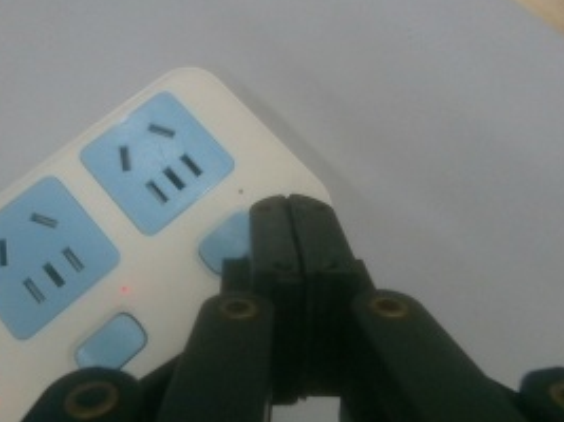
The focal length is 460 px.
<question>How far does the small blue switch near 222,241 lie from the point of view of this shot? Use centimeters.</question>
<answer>12.9 cm</answer>
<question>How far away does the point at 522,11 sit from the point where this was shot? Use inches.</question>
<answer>7.9 in</answer>
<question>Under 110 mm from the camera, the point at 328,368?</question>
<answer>yes</answer>
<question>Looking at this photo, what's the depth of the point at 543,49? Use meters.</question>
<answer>0.198 m</answer>
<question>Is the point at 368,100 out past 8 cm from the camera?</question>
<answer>yes</answer>
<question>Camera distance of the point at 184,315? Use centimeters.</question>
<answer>12.2 cm</answer>
